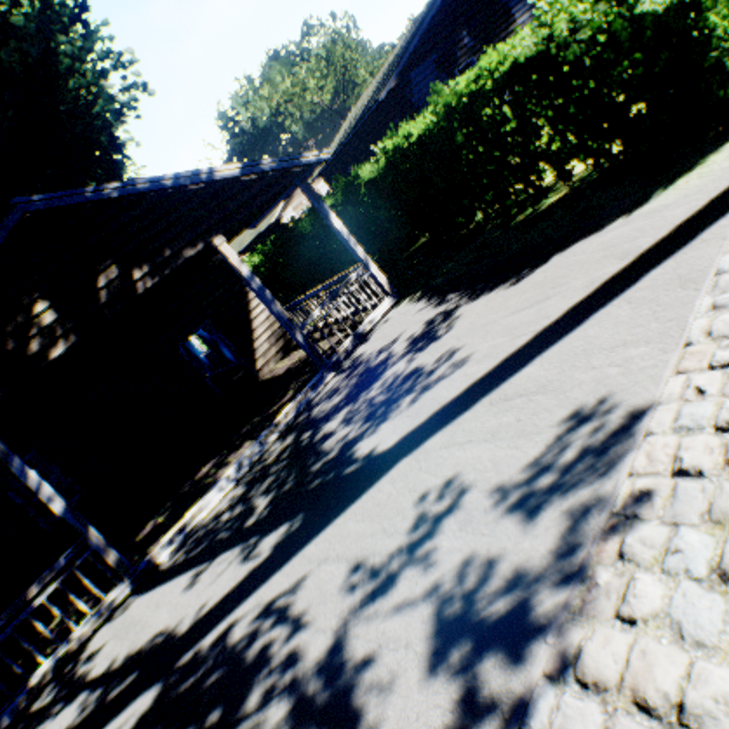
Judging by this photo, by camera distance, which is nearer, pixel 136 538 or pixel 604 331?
pixel 604 331

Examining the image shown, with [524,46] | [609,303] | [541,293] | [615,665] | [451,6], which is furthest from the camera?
[451,6]

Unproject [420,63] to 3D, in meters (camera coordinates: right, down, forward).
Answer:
(2.11, -11.48, 20.07)

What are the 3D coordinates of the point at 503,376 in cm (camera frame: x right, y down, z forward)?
(160, 11, 644)

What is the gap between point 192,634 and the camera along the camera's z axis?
22.0ft

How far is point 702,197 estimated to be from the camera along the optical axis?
6.56m

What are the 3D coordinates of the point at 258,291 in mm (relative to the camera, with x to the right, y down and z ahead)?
(-2122, -1503, 11016)

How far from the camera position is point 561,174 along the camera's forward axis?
9.33 metres

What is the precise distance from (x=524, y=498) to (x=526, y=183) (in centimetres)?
758

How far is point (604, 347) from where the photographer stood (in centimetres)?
549

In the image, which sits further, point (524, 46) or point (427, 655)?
point (524, 46)

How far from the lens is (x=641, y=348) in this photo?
5.07 metres

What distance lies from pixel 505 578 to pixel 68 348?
316 inches

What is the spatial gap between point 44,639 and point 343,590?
760cm

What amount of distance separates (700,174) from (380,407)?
5345mm

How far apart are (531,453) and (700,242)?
3.04 meters

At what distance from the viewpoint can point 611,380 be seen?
5.01 m

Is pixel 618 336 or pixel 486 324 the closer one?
pixel 618 336

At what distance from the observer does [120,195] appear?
937 cm

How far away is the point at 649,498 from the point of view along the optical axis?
374 cm

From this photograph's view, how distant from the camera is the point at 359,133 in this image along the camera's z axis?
26958 mm

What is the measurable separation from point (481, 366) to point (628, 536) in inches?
142

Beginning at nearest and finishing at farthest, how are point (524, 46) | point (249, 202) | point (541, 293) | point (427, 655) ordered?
point (427, 655), point (541, 293), point (524, 46), point (249, 202)
